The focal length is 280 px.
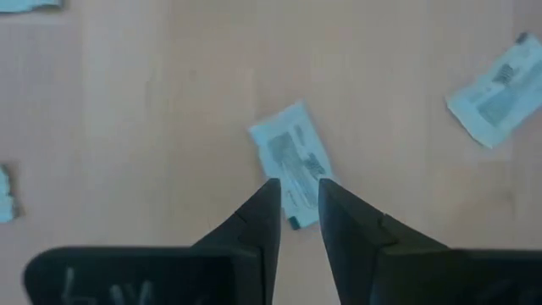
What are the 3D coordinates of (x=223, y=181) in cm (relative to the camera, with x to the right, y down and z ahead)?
(-2.5, 1.5, 14.6)

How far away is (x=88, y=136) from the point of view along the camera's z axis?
145 millimetres

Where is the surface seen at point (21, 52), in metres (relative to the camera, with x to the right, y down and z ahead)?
(-0.133, -0.054, 0.145)

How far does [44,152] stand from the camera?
14.5 centimetres

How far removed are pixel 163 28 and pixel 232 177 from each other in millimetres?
88

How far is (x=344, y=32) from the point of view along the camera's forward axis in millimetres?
147

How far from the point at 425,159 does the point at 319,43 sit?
84 mm

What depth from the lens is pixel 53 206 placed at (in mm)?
145

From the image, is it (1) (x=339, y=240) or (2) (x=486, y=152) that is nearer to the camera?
(1) (x=339, y=240)

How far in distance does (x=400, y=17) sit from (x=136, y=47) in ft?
0.469

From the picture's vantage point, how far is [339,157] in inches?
5.76

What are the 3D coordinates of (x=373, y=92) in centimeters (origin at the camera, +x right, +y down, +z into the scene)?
(5.5, -3.2, 14.7)

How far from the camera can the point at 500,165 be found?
0.147 meters

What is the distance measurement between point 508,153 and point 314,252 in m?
0.117

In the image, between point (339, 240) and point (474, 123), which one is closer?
point (339, 240)

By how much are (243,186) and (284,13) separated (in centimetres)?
9.5

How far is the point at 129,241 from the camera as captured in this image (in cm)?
14.5

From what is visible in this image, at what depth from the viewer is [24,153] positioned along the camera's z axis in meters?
0.145

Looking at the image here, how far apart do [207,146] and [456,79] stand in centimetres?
13.9

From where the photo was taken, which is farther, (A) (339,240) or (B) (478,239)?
(B) (478,239)

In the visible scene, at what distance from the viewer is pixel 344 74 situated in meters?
0.146
